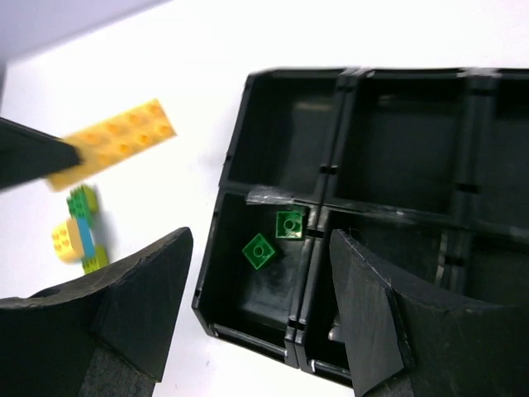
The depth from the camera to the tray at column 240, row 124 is 15in.
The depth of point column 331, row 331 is 14in.
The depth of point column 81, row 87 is 25in.
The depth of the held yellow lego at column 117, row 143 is 9in.
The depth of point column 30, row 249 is 23in.
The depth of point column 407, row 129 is 15in.
